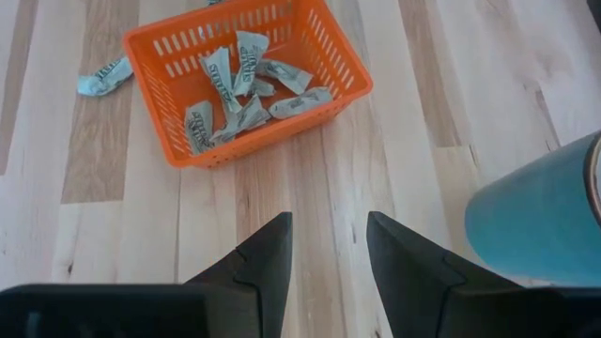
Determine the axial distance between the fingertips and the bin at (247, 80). 0.165 metres forward.
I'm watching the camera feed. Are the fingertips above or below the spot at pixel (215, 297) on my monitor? Above.
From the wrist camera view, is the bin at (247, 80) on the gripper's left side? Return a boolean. True
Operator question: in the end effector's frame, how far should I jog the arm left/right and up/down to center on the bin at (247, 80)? 0.056 metres left, then 0.038 metres up.
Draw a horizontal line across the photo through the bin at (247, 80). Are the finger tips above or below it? Below.
